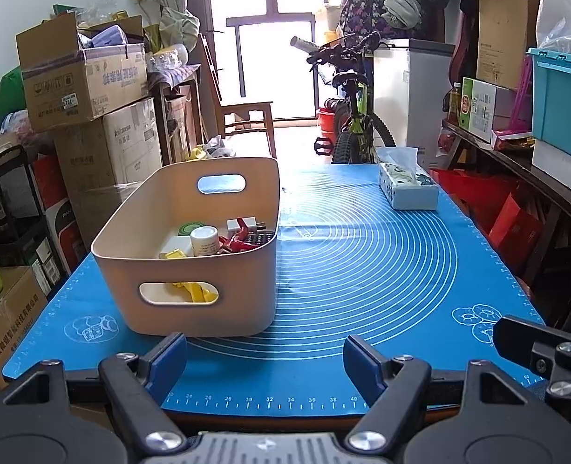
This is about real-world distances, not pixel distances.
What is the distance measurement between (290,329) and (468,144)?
1.30 m

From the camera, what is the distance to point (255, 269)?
0.31 meters

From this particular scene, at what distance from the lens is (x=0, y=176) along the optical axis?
31.12 inches

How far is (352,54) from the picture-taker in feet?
4.80

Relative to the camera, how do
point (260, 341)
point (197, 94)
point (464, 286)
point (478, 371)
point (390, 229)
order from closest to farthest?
point (478, 371), point (260, 341), point (464, 286), point (390, 229), point (197, 94)

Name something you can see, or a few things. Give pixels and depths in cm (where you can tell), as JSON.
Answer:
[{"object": "beige plastic bin", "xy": [155, 274], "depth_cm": 30.4}, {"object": "bicycle", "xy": [353, 116], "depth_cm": 122.2}, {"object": "tissue box", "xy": [407, 184], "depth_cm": 60.3}, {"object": "teal crate", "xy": [569, 92]}, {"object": "white jar", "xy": [204, 240], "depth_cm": 43.5}, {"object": "blue mat", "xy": [360, 269], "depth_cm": 46.7}]

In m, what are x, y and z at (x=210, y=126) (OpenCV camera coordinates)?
(-0.492, -0.711, 2.210)

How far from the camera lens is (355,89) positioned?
113.0 centimetres

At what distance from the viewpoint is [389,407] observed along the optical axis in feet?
0.23

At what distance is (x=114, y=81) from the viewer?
1005 mm

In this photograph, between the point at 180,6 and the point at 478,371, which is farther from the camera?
the point at 180,6

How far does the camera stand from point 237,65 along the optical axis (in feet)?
9.99

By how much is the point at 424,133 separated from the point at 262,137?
1.47 m

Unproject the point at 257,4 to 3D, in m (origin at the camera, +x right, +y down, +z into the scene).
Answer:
(-0.231, -2.151, 2.767)

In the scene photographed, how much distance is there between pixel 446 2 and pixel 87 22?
207.4 centimetres

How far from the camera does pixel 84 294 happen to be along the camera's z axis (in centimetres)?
43.5

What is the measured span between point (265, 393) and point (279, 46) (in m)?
3.34

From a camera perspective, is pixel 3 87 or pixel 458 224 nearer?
pixel 458 224
